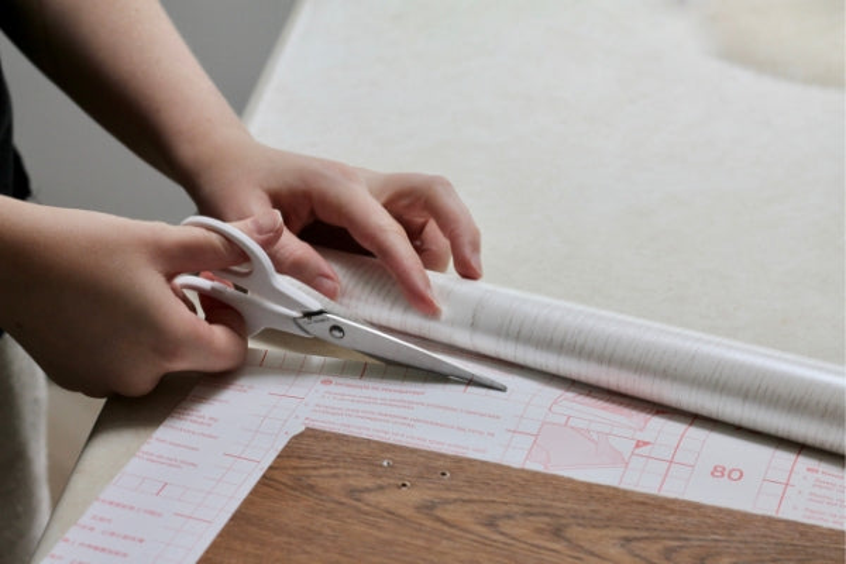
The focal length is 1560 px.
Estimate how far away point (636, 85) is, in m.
0.99
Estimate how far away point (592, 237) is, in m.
0.87
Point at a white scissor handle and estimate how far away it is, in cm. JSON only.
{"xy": [257, 270], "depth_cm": 75.2}
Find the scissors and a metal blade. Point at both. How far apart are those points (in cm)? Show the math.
Scissors: at (305, 309), depth ≈ 75.0 cm
Metal blade: at (385, 346), depth ≈ 74.4 cm
Gap in the image plane ≈ 4.2 cm
Depth gap = 75.0 − 74.4 = 0.6 cm
Straight-line distance = √(gap in the image plane² + depth gap²) = √(4.2² + 0.6²) = 4.2 cm
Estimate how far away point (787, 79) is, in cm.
99.1
